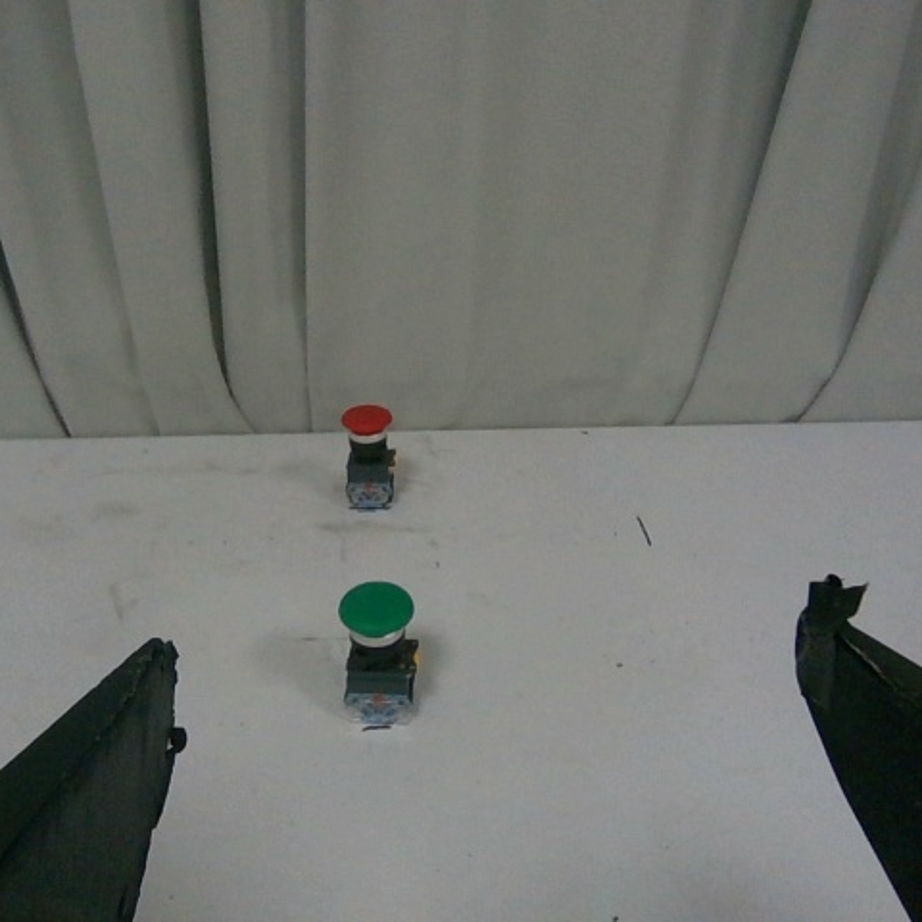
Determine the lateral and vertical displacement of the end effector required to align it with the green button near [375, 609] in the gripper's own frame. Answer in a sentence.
The alignment correction needed for the green button near [375, 609] in the tool frame is 1.8 cm to the left and 18.0 cm down.
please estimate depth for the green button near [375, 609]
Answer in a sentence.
The camera is separated from the green button near [375, 609] by 38.0 cm.
